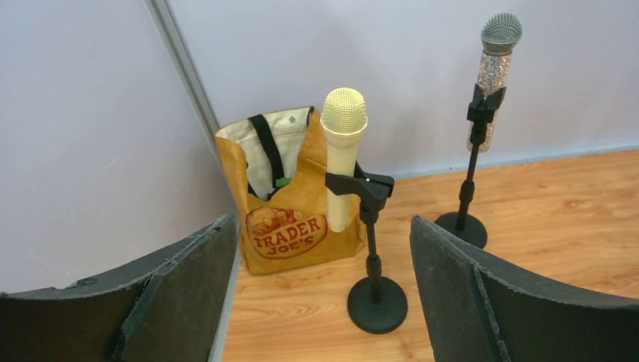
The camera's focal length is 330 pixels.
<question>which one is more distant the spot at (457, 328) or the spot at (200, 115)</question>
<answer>spot at (200, 115)</answer>
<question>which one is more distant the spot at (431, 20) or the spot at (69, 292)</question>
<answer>spot at (431, 20)</answer>
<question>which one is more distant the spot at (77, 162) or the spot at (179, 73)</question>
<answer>spot at (179, 73)</answer>
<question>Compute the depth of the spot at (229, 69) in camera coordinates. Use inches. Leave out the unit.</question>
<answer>26.7</answer>
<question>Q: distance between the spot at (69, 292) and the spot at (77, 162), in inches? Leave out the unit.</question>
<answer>16.1</answer>
